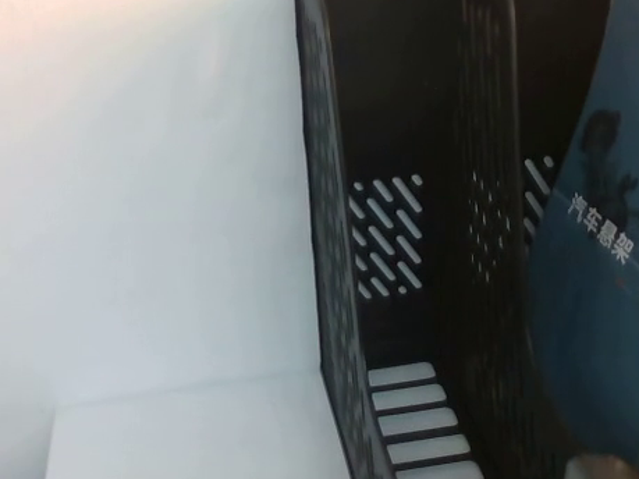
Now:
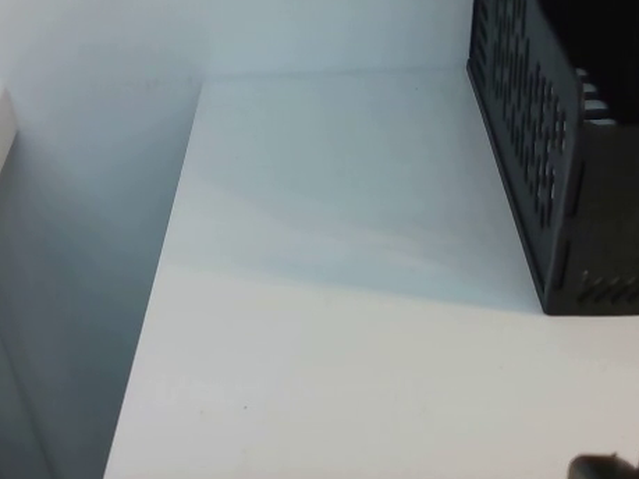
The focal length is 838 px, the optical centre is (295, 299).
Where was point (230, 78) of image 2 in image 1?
[83, 403]
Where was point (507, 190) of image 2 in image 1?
out of view
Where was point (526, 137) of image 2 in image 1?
out of view
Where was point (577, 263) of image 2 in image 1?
out of view
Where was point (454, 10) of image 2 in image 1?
[301, 324]
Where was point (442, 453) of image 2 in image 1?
out of view
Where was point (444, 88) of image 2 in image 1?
[301, 400]
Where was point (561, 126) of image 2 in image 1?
out of view
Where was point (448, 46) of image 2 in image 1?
[300, 353]
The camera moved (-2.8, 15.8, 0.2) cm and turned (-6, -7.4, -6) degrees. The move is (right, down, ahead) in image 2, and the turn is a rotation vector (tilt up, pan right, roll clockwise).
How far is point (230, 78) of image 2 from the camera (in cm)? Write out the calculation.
Same point in image 1: (83, 403)
Lens distortion: small
Without the rotation = (83, 403) rotated by (6, 7.4, 6) degrees = (191, 297)
Shift in y = 297 - 78 = 219 px
Pixels from centre = 297 - 299 = -2 px
Depth = (focal length × move down - pixels from centre × move ahead) / shift = (838 × 15.8 - (-2) × 0.2) / 219 = (13240.4 - (-0.4)) / 219 = 13240.8 / 219 = 60.5 cm
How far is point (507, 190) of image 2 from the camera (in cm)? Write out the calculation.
Same point in image 1: out of view, so can't triangulate
Estimated depth ≈ 46.6 cm
